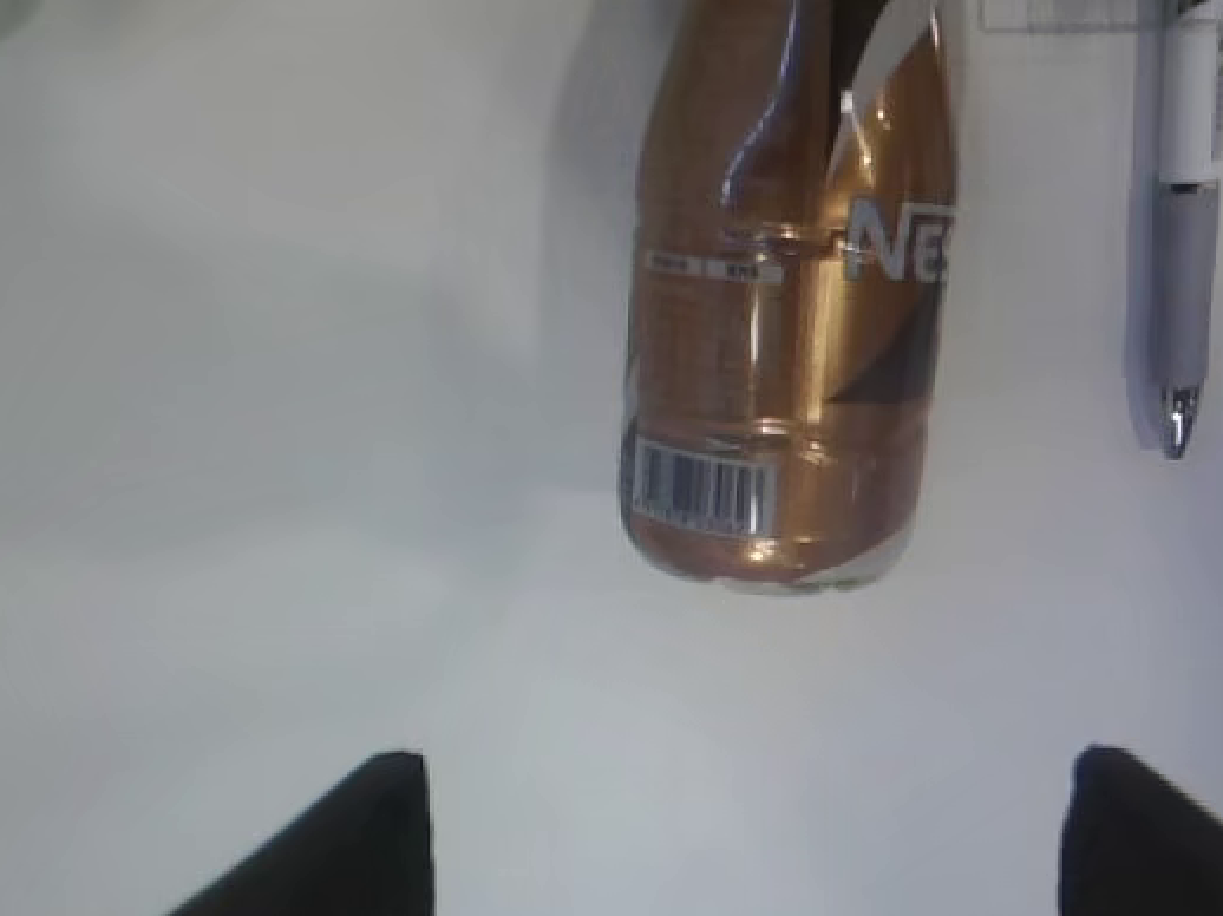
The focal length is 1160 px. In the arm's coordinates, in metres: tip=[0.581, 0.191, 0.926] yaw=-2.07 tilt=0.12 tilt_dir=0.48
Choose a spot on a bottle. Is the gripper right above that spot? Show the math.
Bottle: pixel (796, 187)
Spot straight below the gripper: (793, 565)
Offset right in the picture ≈ -0.001 m
Offset up in the picture ≈ 0.063 m
Picture right, in the arm's axes = (cos(yaw), sin(yaw)) = (cos(-2.07), sin(-2.07)) = (-0.479, -0.878)
Picture up, in the arm's axes = (-sin(yaw), cos(yaw)) = (0.878, -0.479)
Move = offset right × picture right + offset up × picture up = -0.001 × (-0.479, -0.878) + 0.063 × (0.878, -0.479) = (0.056, -0.029) m
New position = tip + move = (0.581, 0.191) + (0.056, -0.029) = (0.637, 0.162) m
Distance to move = √(0.056² + (-0.029)²) = 0.063 m
Lined up (within 0.02 m)? 0.063 ≥ 0.02, so no
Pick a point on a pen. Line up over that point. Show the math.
Pen: pixel (1193, 36)
Spot straight below the gripper: (793, 565)
Offset right in the picture ≈ 0.069 m
Offset up in the picture ≈ 0.089 m
Picture right, in the arm's axes = (cos(yaw), sin(yaw)) = (cos(-2.07), sin(-2.07)) = (-0.479, -0.878)
Picture up, in the arm's axes = (-sin(yaw), cos(yaw)) = (0.878, -0.479)
Move = offset right × picture right + offset up × picture up = 0.069 × (-0.479, -0.878) + 0.089 × (0.878, -0.479) = (0.045, -0.103) m
New position = tip + move = (0.581, 0.191) + (0.045, -0.103) = (0.626, 0.088) m
Distance to move = √(0.045² + (-0.103)²) = 0.112 m
Already lined up (within 0.02 m)? 0.112 ≥ 0.02, so no
